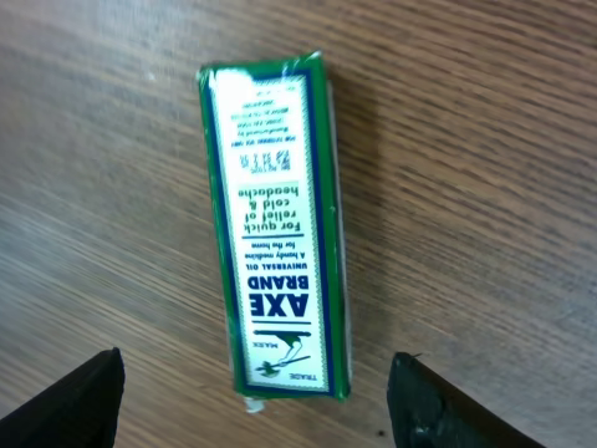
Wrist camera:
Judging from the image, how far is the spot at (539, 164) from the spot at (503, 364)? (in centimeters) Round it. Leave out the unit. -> 6
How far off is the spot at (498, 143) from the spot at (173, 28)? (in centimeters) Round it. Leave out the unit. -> 10
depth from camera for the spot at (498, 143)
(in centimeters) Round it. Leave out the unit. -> 12
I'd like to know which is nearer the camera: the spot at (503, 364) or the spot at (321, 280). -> spot at (321, 280)
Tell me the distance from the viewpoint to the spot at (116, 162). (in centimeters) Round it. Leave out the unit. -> 13
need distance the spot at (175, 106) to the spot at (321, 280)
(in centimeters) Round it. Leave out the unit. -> 7
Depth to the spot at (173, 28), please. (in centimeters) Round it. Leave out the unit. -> 12
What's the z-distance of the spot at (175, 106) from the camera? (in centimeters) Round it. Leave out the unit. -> 13
